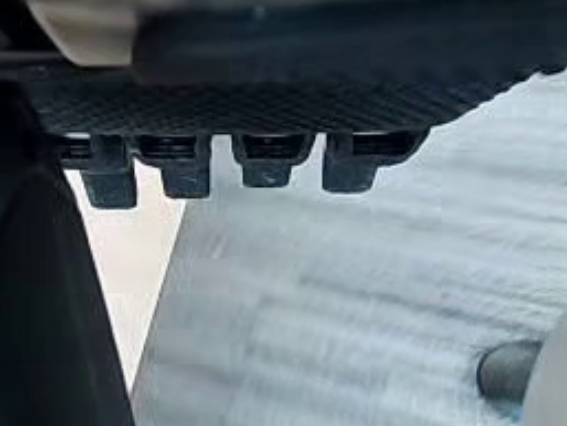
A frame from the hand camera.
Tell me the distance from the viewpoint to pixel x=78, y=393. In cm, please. 6.3
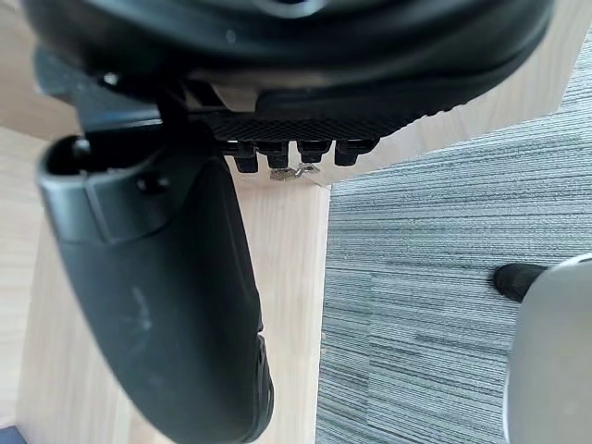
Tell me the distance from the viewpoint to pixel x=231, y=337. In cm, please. 6.7
